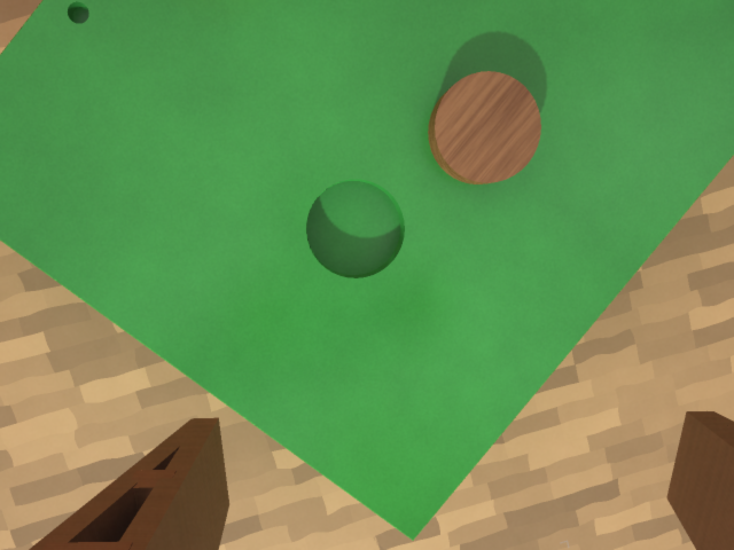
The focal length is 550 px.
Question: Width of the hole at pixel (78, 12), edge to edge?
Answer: 0.6 cm

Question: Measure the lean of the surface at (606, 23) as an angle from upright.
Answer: 90°

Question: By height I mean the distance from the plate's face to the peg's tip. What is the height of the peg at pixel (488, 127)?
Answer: 0.9 cm

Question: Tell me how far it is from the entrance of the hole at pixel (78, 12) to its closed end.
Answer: 0.4 cm

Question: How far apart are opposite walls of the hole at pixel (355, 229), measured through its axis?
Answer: 3.0 cm

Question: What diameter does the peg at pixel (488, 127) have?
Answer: 3.2 cm

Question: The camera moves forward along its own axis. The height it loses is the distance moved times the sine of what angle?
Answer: 82°

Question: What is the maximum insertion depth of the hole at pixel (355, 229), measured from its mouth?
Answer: 0.9 cm

